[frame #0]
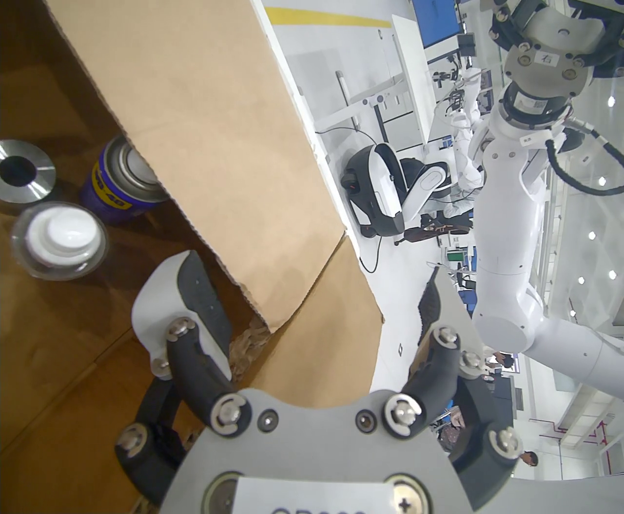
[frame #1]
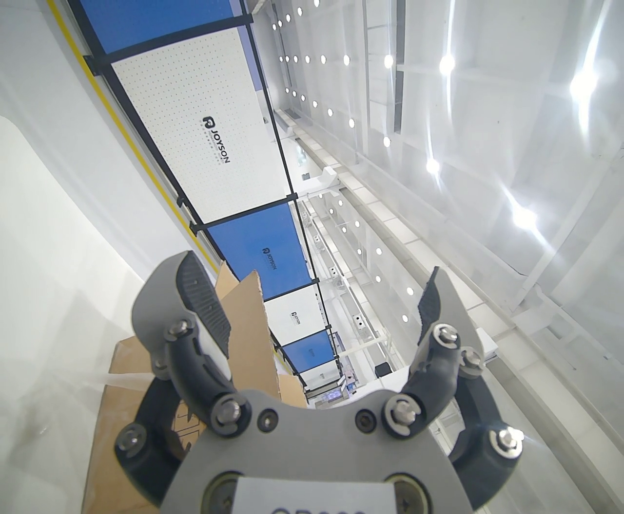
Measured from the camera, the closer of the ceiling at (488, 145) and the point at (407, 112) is the ceiling at (488, 145).
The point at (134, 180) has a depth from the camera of 163 centimeters.
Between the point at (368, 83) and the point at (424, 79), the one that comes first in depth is the point at (424, 79).
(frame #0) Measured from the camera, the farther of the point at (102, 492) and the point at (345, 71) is the point at (345, 71).
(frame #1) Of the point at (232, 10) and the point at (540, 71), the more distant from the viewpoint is the point at (540, 71).
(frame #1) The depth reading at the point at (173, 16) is 144 centimeters.
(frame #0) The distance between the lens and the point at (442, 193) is 171 centimeters.
